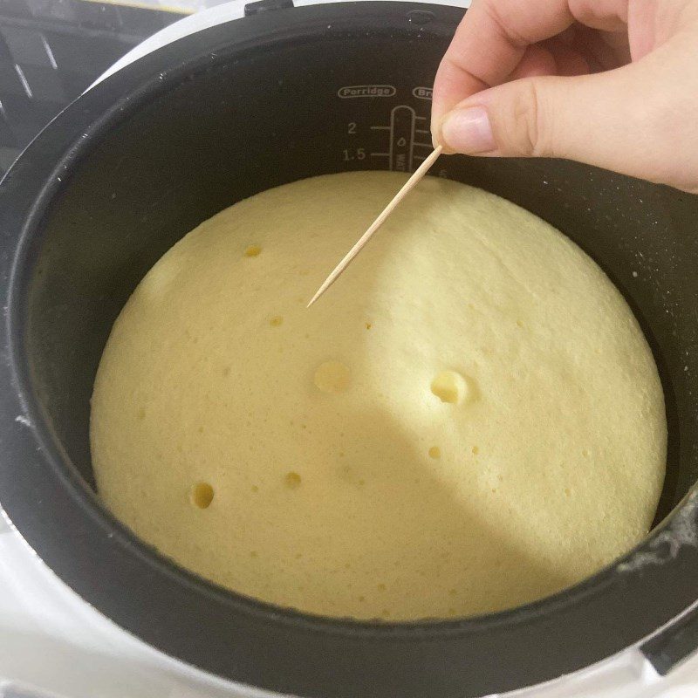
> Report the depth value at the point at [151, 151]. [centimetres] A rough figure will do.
29
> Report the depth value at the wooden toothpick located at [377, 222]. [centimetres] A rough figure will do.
27
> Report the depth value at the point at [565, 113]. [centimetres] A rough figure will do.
24
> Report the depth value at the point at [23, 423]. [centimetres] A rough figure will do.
23
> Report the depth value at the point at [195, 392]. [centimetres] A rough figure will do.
29
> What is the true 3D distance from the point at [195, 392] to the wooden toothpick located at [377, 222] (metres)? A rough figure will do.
0.07
